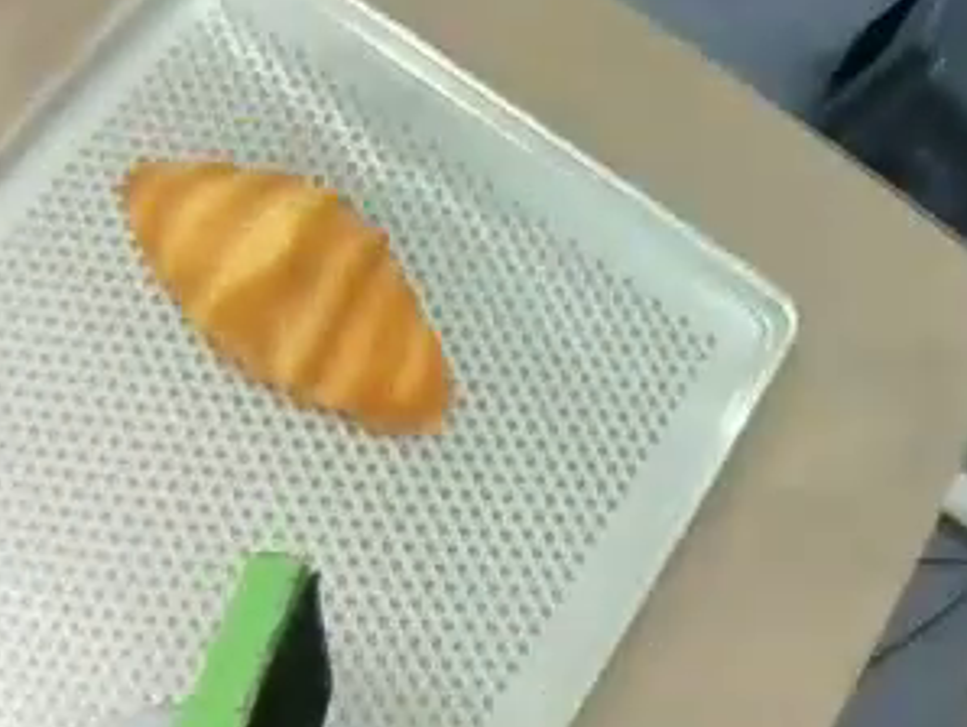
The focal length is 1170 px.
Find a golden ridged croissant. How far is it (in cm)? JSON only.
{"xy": [293, 283], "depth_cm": 39.3}
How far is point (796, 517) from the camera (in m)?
0.472
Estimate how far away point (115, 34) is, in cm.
44.5
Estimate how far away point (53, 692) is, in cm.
36.3
